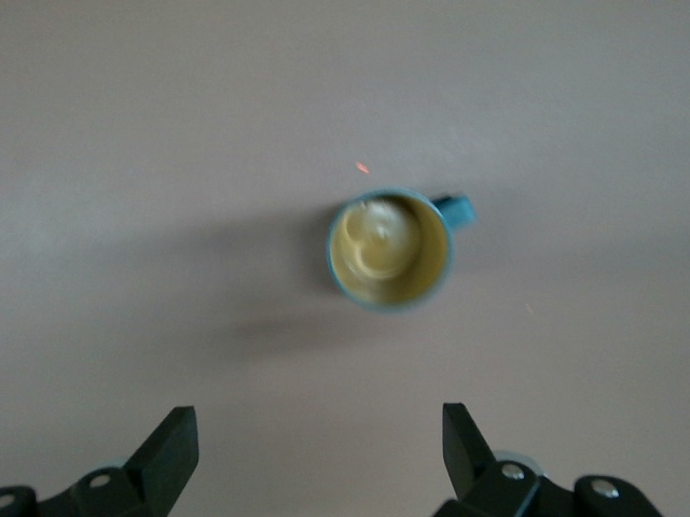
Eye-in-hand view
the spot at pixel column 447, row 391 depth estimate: 386 mm.
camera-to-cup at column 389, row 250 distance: 363 mm.
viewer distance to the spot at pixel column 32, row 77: 349 mm.
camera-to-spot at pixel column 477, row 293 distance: 371 mm.
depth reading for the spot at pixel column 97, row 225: 368 mm.
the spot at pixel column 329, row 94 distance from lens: 346 mm.
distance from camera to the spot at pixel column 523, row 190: 356 mm.
